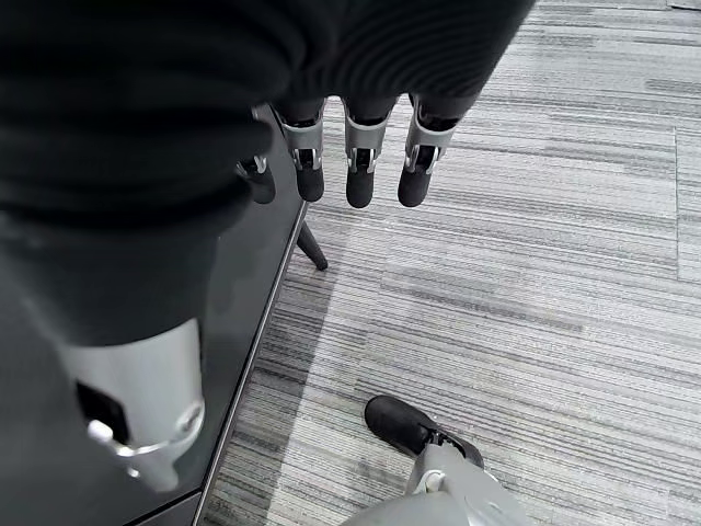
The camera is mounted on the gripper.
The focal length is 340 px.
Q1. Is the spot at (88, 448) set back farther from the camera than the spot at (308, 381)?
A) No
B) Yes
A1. A

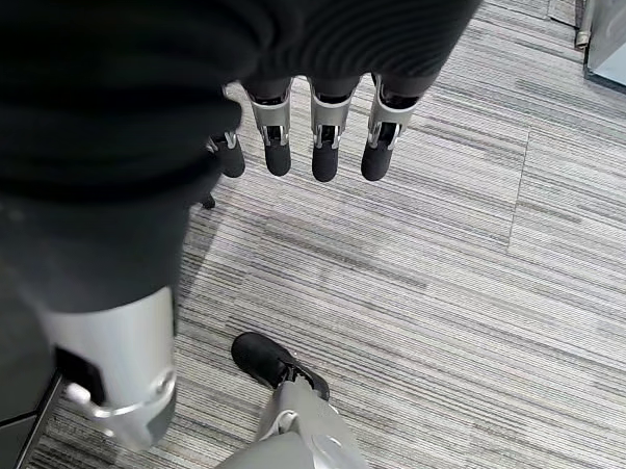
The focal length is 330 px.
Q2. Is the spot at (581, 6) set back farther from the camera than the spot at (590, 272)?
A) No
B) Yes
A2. B

